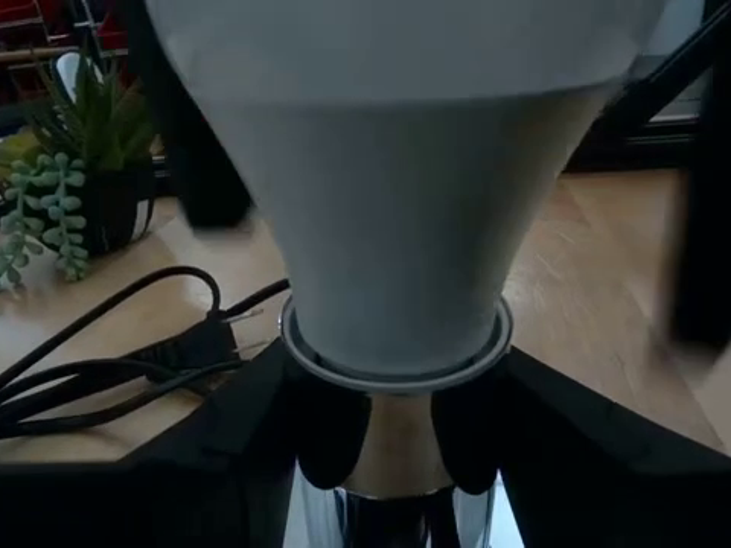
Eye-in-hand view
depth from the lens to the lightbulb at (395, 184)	5.6 cm.
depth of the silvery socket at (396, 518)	8.9 cm.
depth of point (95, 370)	19.1 cm.
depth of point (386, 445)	8.2 cm.
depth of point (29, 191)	29.3 cm.
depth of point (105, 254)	33.7 cm.
